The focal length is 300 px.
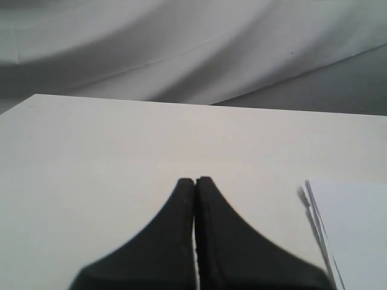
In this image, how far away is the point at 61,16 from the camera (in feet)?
2.548

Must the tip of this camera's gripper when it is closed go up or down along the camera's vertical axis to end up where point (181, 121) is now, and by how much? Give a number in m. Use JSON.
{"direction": "up", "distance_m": 0.050}

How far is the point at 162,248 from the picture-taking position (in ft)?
0.220

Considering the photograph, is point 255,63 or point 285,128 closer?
point 285,128

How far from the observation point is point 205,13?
73.2 centimetres

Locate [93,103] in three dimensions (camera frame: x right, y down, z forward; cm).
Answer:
(-20.6, -5.9, 62.1)

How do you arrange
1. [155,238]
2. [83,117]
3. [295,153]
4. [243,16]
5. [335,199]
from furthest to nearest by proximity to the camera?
[243,16]
[83,117]
[295,153]
[335,199]
[155,238]

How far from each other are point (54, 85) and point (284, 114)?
0.628 m

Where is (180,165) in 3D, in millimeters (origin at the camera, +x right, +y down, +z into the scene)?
(-19, 50, 437)

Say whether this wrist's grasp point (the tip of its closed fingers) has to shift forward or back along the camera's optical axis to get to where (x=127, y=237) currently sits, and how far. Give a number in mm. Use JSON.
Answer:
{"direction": "forward", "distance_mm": 201}

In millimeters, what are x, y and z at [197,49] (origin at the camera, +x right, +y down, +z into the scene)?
(14, -212, 767)

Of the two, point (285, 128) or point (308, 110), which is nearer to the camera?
point (285, 128)

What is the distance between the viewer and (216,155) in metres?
0.464

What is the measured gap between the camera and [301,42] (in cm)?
75.1

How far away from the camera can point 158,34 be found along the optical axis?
76.2 cm

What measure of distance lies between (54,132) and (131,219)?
0.257m

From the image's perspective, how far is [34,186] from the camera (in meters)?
0.386

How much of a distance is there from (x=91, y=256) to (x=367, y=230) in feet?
0.987

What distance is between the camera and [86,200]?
36.8cm

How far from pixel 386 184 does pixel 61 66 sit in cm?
78.1

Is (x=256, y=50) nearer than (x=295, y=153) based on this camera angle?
No

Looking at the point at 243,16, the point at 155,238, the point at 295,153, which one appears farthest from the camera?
the point at 243,16

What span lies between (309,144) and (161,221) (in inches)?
18.50

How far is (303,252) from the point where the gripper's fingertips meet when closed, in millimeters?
245

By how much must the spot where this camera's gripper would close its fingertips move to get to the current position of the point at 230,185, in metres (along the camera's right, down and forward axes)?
(0.049, 0.041, 0.284)

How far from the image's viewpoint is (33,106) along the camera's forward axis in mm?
599
